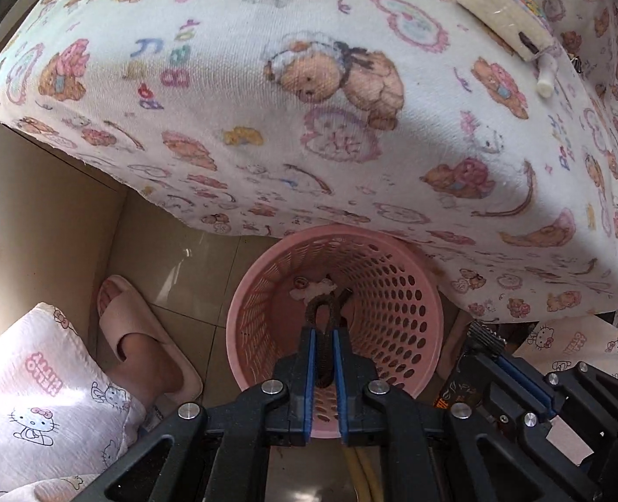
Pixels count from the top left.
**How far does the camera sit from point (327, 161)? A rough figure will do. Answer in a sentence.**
Relative to the camera, point (327, 161) sits at a depth of 9 cm.

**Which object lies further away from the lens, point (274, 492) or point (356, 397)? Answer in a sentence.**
Of point (274, 492) and point (356, 397), the one sitting further away is point (274, 492).

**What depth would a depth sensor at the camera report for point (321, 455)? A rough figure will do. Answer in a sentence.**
Point (321, 455) lies at roughly 46 cm from the camera.

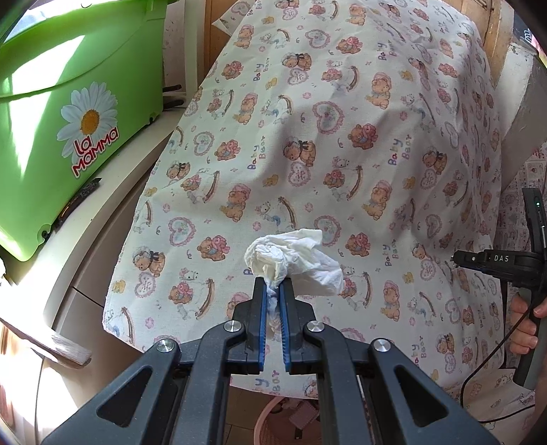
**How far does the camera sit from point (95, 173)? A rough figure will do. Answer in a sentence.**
Relative to the camera, point (95, 173) sits at a depth of 25 cm.

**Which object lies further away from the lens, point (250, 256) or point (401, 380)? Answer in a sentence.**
Of point (250, 256) and point (401, 380), the one sitting further away is point (250, 256).

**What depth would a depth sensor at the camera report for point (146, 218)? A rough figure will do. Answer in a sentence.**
Point (146, 218) lies at roughly 22 cm from the camera.

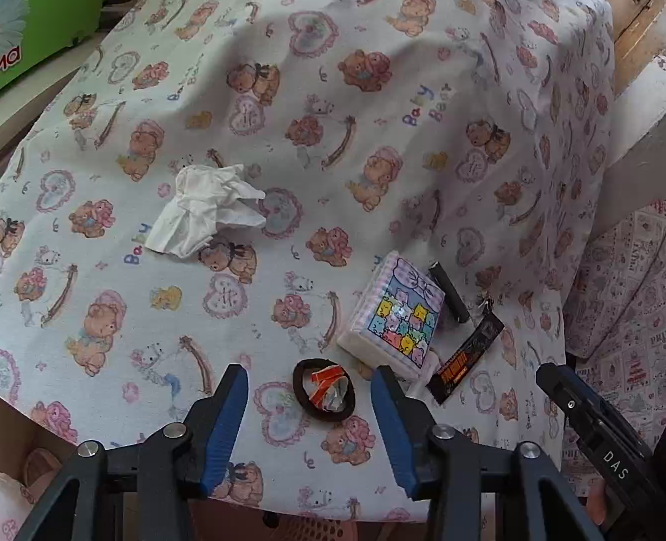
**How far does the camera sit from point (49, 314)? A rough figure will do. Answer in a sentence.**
Relative to the camera, point (49, 314) sits at a depth of 11 cm.

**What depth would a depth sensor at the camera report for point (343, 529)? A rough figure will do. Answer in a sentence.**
Point (343, 529) lies at roughly 30 cm from the camera.

